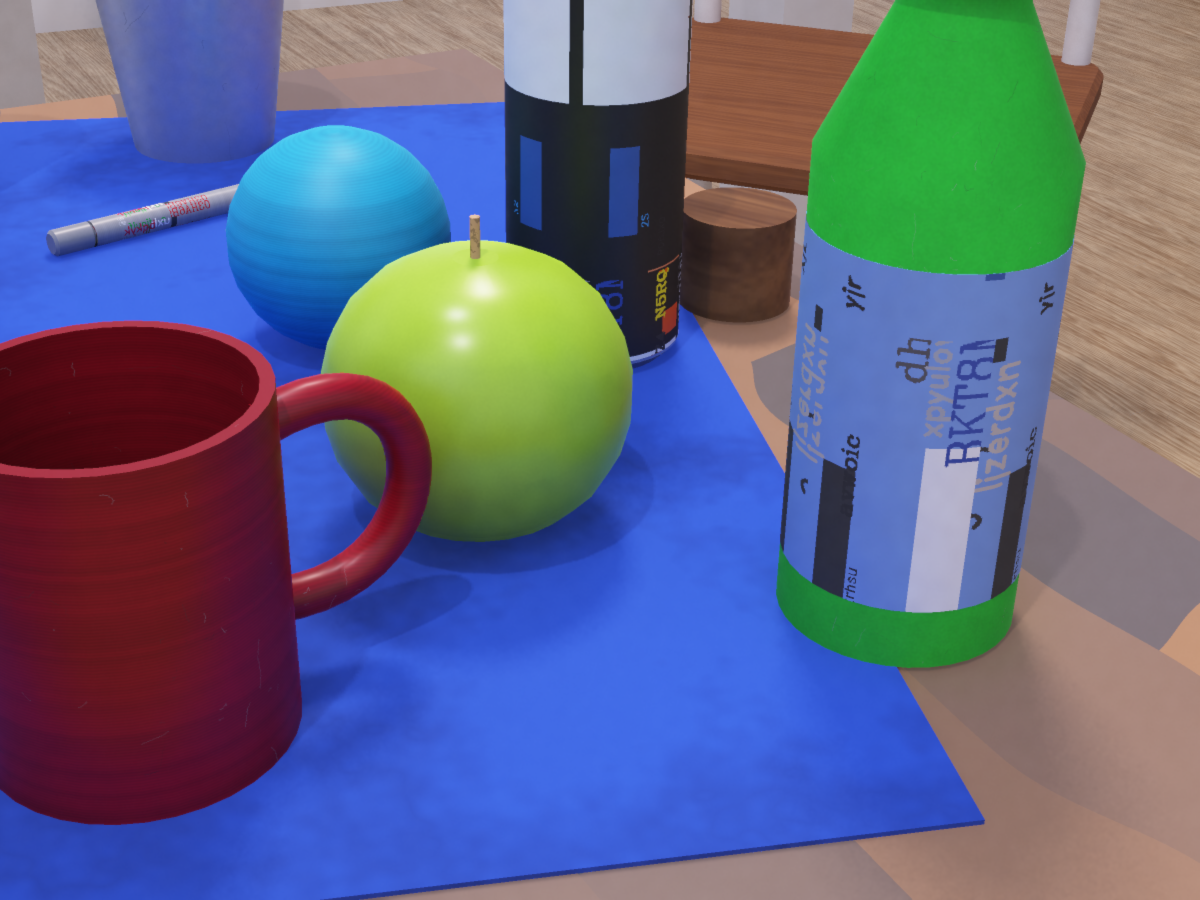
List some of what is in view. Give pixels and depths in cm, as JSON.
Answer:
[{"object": "ball", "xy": [327, 224], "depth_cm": 47.8}, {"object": "mug", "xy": [165, 562], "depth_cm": 30.8}]

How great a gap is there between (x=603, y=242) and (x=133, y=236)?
7.81 inches

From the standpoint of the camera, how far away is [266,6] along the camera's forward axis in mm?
648

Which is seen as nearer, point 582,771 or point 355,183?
point 582,771

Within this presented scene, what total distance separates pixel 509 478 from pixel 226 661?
8.8 cm

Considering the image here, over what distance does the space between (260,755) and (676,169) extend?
0.223 meters

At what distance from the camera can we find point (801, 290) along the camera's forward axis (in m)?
0.367

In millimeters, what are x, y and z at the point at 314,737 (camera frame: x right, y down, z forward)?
(-60, 60, 356)

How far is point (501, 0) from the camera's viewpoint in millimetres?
3673

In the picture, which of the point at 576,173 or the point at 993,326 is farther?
the point at 576,173

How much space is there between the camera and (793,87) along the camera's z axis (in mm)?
1581

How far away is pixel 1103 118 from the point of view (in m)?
3.019

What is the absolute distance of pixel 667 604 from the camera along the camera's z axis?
1.320 ft

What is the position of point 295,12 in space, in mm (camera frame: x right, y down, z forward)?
(-636, -914, 3555)

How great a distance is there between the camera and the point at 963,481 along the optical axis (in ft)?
1.178

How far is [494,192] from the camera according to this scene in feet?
2.111

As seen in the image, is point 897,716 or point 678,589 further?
point 678,589

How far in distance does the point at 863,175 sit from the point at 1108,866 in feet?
0.467
